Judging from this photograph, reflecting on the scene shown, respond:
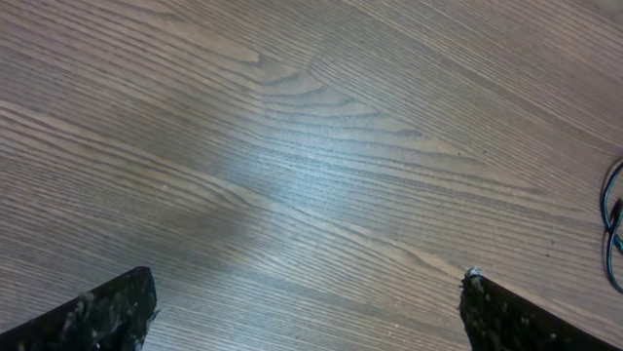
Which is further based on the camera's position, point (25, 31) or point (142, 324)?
point (25, 31)

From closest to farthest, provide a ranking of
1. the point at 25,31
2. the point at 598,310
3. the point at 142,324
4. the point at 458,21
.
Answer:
the point at 142,324 < the point at 25,31 < the point at 458,21 < the point at 598,310

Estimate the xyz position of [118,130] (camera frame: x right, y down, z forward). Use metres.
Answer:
(-0.166, -0.039, 0.269)

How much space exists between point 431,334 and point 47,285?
0.371 meters

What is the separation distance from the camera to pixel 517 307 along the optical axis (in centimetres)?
7.2

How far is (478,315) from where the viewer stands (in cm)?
8.6

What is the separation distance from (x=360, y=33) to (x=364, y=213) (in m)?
0.185

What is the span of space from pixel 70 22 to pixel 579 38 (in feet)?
1.853

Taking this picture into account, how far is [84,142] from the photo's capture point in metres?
0.262

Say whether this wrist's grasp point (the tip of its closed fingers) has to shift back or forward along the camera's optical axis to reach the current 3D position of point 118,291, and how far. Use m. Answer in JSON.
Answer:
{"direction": "back", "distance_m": 0.017}

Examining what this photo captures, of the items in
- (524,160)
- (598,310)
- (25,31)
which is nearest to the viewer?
(25,31)

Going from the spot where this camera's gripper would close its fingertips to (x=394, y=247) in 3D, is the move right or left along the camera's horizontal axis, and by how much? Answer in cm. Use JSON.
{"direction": "right", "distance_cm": 8.8}

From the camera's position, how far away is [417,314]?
0.343 metres

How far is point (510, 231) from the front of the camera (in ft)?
1.228

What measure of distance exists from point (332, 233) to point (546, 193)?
0.282 metres

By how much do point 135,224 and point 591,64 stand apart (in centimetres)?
56.5

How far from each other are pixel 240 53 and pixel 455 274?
32.6cm

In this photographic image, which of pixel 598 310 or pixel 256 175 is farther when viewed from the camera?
pixel 598 310

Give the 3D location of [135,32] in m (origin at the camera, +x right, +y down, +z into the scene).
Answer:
(-0.154, -0.125, 0.272)

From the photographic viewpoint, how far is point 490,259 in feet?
1.204

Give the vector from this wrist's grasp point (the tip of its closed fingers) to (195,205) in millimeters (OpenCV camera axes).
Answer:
(-105, -8, 189)

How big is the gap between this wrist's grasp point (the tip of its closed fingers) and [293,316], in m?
0.237

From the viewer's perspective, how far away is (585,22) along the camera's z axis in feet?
1.328

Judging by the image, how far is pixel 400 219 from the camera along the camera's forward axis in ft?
1.105

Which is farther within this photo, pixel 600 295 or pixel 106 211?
pixel 600 295

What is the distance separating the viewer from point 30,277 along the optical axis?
0.830 feet

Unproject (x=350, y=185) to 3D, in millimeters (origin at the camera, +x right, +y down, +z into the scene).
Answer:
(39, 10, 322)
